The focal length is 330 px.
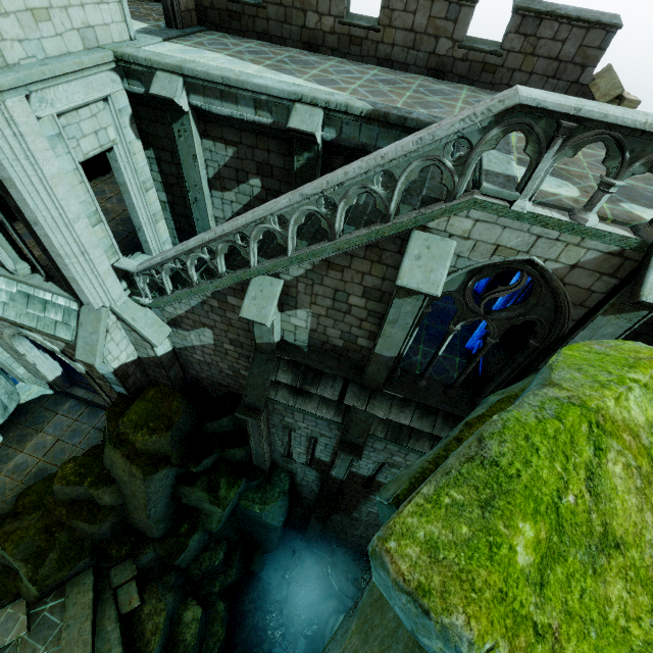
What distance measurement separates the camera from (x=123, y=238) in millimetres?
12859

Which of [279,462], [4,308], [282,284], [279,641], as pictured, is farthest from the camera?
[279,641]

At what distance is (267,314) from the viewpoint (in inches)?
297

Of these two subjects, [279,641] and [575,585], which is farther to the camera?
[279,641]

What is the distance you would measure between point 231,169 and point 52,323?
724 cm

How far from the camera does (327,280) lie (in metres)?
7.18

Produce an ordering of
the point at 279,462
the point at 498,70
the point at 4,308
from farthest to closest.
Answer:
the point at 279,462, the point at 4,308, the point at 498,70

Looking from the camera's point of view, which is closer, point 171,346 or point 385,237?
point 385,237

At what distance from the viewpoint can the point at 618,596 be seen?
7.80 feet

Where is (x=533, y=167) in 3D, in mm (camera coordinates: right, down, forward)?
(2816, -2162, 4449)

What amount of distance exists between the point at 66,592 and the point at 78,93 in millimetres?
14796

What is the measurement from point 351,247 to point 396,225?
1.00 metres

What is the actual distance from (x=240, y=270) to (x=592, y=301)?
6.94 meters

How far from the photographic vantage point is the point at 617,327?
5410mm

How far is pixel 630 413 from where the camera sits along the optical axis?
3084 millimetres

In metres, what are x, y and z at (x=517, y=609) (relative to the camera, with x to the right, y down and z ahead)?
(1.25, 1.85, 2.14)

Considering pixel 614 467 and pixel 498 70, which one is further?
pixel 498 70

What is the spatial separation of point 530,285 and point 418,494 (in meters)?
7.72

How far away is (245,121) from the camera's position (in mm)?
7617

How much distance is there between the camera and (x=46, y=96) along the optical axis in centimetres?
636

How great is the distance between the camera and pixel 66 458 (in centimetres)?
1369

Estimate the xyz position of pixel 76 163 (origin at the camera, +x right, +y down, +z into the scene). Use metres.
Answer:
(-5.59, -3.63, 7.29)

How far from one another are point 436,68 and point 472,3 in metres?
1.37
